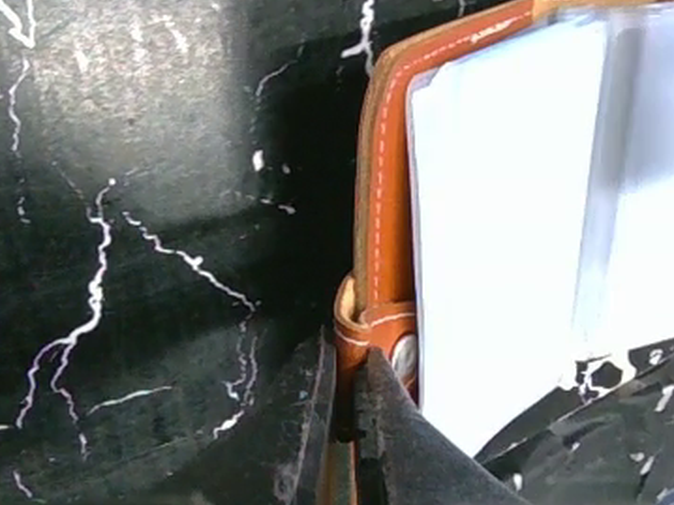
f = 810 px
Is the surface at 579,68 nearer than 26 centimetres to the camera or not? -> yes
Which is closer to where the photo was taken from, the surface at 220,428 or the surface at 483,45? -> the surface at 483,45
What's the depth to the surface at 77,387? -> 15.3 centimetres
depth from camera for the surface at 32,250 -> 13.8 centimetres
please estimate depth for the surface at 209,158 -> 14.9 centimetres
